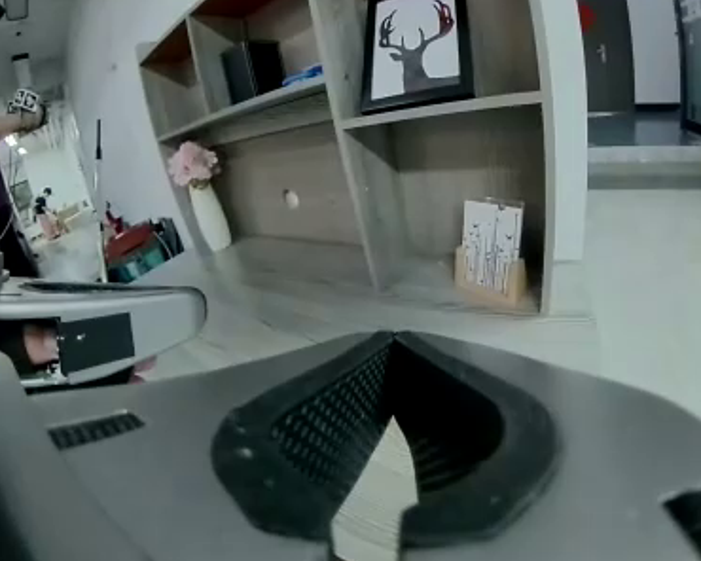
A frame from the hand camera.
Which is the more faraway one, the card stand at (493,251) or the point at (209,139)?
1: the card stand at (493,251)
2: the point at (209,139)
=> 2: the point at (209,139)
Looking at this photo, what's the depth of the point at (436,78)?
1: 4.9 inches
2: 10.6 inches
=> 2: 10.6 inches
Looking at this photo, what's the depth of the point at (357,122)?
1: 12.4 inches
2: 5.8 inches
=> 1: 12.4 inches
Now find how far the card stand at (493,251) is from the point at (209,139).
1: 46.0 inches
2: 19.3 inches
3: 29.8 inches
4: 12.5 inches
=> 3: 29.8 inches
Tell me if the point at (266,209) is beyond 43 inches from the camera.
1: Yes
2: No
=> 2: No
Estimate the distance that separates the point at (436,78) and the point at (266,209).
1: 33.6 inches
2: 23.0 inches
=> 2: 23.0 inches
